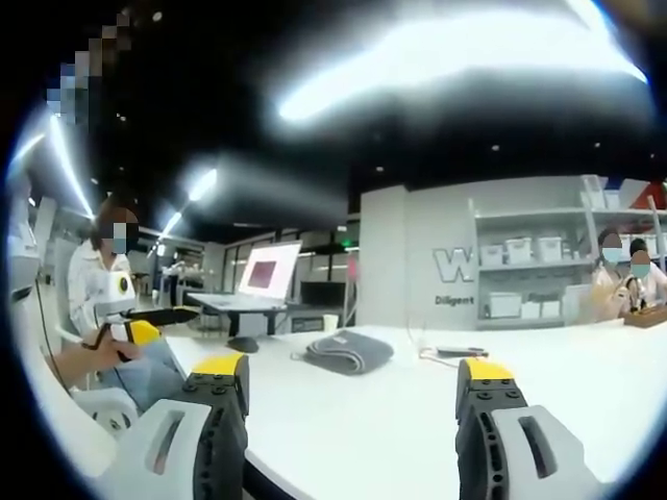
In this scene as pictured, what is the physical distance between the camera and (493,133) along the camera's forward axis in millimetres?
1835

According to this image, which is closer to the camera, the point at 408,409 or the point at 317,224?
the point at 408,409

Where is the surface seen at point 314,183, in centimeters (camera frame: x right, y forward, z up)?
(-12.9, 82.7, 29.4)

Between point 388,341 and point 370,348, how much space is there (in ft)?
1.240

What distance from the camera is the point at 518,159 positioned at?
2.044m

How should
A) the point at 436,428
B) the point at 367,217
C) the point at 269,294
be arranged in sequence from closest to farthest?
the point at 436,428
the point at 269,294
the point at 367,217

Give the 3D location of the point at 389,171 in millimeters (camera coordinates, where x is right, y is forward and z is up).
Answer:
(598, 2920, 1237)

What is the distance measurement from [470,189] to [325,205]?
274.0 centimetres

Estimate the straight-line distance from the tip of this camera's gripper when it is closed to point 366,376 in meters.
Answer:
0.381

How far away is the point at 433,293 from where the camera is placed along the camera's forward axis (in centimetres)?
276.3

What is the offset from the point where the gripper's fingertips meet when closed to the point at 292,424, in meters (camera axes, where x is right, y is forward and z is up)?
(-0.083, 0.096, -0.163)

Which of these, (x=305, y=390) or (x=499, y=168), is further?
(x=499, y=168)

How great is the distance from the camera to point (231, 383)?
2.52 inches

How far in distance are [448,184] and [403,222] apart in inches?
35.89

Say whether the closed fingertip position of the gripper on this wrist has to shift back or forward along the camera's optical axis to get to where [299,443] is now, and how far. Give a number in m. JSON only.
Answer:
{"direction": "forward", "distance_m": 0.055}

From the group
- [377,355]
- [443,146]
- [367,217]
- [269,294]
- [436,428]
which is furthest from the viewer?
[367,217]

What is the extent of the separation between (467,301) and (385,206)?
69.53 inches

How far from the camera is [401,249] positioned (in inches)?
114.73

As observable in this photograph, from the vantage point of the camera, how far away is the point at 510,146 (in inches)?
74.94

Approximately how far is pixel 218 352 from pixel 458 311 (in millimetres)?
2783

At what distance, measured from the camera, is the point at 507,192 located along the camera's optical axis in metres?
2.359

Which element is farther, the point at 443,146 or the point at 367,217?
the point at 367,217

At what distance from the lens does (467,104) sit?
158.1 centimetres

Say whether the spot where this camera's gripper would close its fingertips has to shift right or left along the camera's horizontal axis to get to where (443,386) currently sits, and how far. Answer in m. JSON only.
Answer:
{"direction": "right", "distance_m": 0.182}

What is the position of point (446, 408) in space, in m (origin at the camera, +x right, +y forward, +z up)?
(0.158, 0.265, -0.239)

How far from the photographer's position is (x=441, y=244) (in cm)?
280.7

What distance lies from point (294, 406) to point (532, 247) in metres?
2.478
